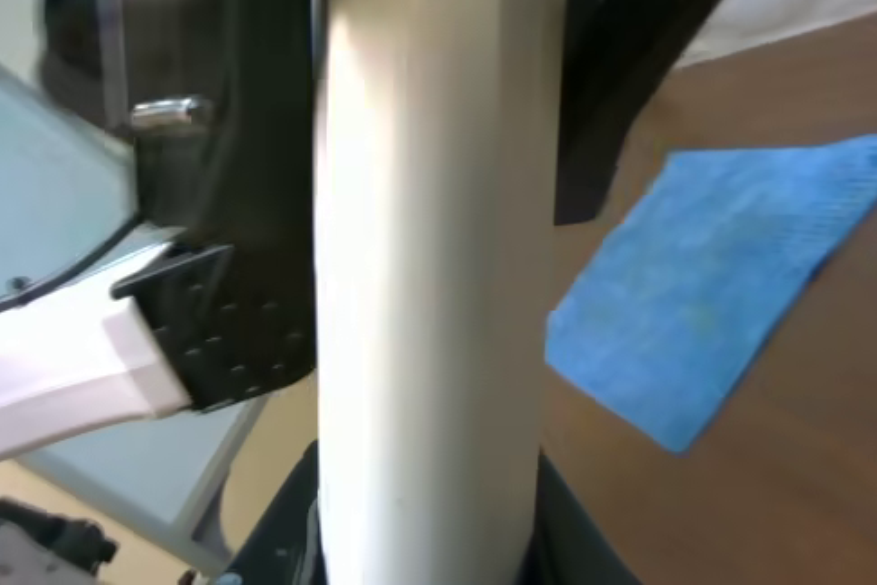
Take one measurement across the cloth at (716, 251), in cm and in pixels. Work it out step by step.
True size ≈ 29.9 cm
Endpoints: (602, 403), (795, 148)
Size in pixels = √((795 − 602)² + (403 − 148)²) = 320 px
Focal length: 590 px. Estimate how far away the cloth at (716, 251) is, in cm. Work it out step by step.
Distance from the camera = focal length × true size ÷ size in pixels = 590 × 29.9 ÷ 320 = 55.1 cm
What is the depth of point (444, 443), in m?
0.063
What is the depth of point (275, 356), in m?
0.219
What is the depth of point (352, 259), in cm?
6.3
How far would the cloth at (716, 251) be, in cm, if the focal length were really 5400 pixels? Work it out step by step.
Distance from the camera = focal length × true size ÷ size in pixels = 5400 × 29.9 ÷ 320 = 504.6 cm
